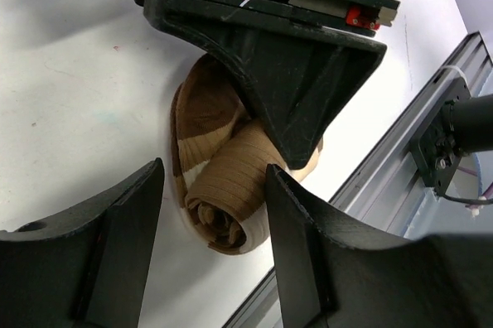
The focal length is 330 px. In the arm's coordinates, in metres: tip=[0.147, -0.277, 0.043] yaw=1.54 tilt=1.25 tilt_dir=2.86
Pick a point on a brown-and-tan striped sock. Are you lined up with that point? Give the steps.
Brown-and-tan striped sock: at (223, 150)
Going straight down, the gripper lands at: (183, 176)
Error right in the image ≈ 0.017 m
Error up in the image ≈ 0.016 m
Image right, in the arm's axes = (cos(yaw), sin(yaw)) = (cos(1.54), sin(1.54)) = (0.031, 1.000)
Image up, in the arm's axes = (-sin(yaw), cos(yaw)) = (-1.000, 0.031)
Move = error right × image right + error up × image up = 0.017 × (0.031, 1.000) + 0.016 × (-1.000, 0.031) = (-0.015, 0.017) m
New position = tip + move = (0.147, -0.277) + (-0.015, 0.017) = (0.132, -0.260) m
Length of the move = √((-0.015)² + 0.017²) = 0.023 m
Lined up (within 0.02 m)? 0.023 ≥ 0.02, so no
